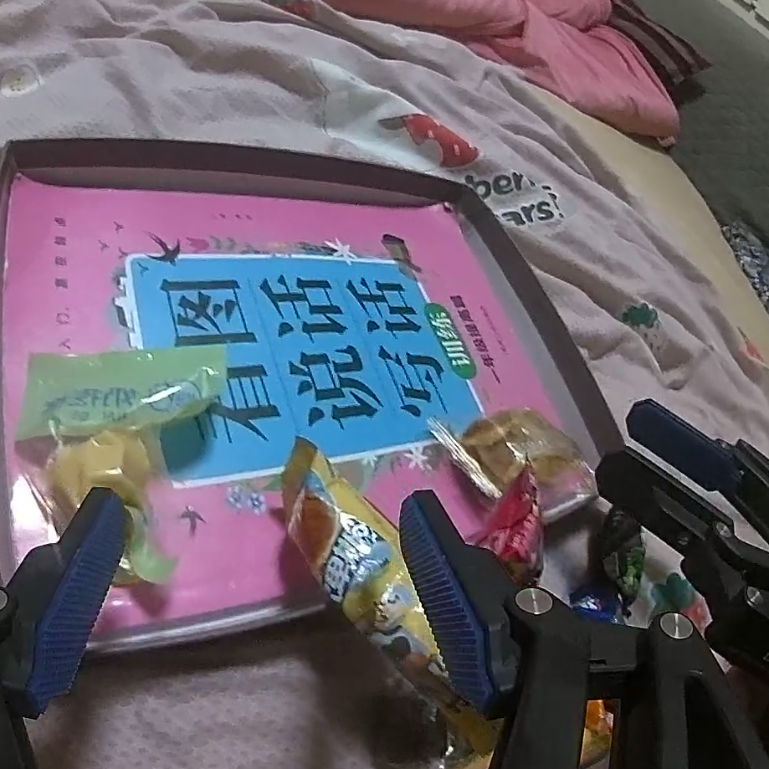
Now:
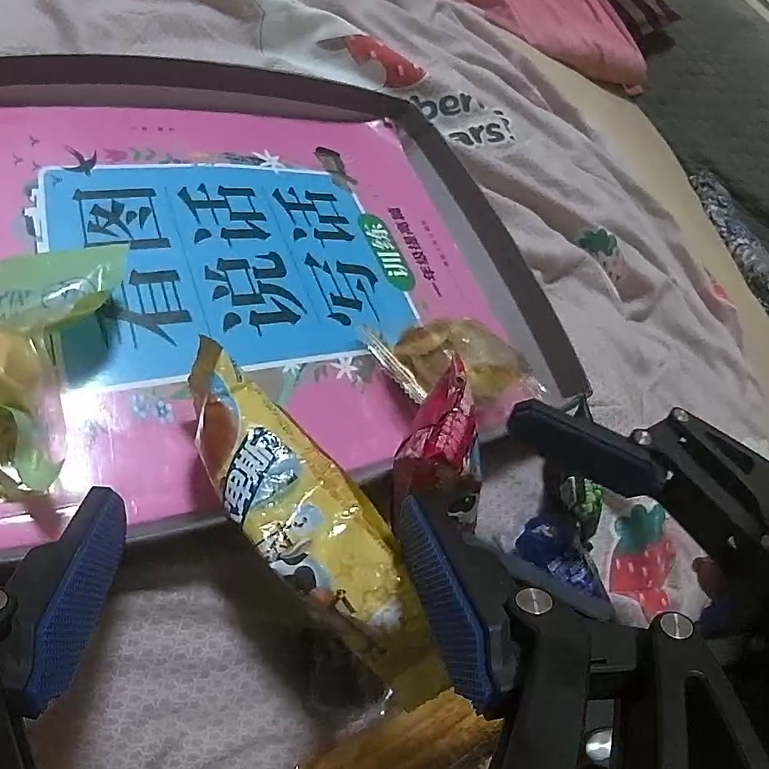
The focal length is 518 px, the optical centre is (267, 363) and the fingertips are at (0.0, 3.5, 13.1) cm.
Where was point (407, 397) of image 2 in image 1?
[475, 487]
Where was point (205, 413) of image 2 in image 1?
[302, 507]
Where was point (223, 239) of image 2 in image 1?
[305, 334]
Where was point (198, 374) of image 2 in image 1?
[293, 470]
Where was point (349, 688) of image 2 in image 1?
[417, 745]
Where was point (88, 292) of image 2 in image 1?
[194, 396]
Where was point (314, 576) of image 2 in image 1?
[409, 644]
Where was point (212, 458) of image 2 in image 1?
[310, 547]
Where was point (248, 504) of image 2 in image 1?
[347, 585]
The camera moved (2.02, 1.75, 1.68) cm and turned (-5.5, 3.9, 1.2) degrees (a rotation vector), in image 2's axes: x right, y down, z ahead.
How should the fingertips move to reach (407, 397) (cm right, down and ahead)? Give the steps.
In image 1: (475, 487)
Lens distortion: too large to triangulate
Depth ≈ 22.1 cm
Right of the camera = (x − centre x) × depth ÷ focal length = (407 − 267) × 22.1 ÷ 518 = 6.0 cm
Down from the camera = (y − centre y) × depth ÷ focal length = (397 − 363) × 22.1 ÷ 518 = 1.5 cm
From the fingertips = (right, down, depth) − fingertips = (6.0, 1.5, 22.1) − (0.0, 3.5, 13.1) = (6.0, -2.0, 9.0) cm
Between the fingers? no
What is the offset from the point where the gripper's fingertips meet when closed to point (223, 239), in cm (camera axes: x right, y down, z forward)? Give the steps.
In image 1: (305, 334)
Lens distortion: small
Corrected for the turn = (305, 334) rotated by (5.5, -3.9, -1.2) degrees = (269, 283)
Parallax in x = 269 − 223 = 46 px
Pixels from centre = 269 − 267 = 2 px
Depth = (focal length × move right − pixels from centre × move ahead) ÷ parallax = (518 × 2.02 − 2 × 1.68) ÷ 46 = (1046.36 − 3.36) ÷ 46 = 1043 ÷ 46 = 22.7 cm
Right of the camera ≈ -2.0 cm
Down from the camera ≈ -5.6 cm
From the fingertips = (right, down, depth) − fingertips = (-2.0, -5.6, 22.7) − (0.0, 3.5, 13.1) = (-2.0, -9.1, 9.6) cm
Between the fingers? no
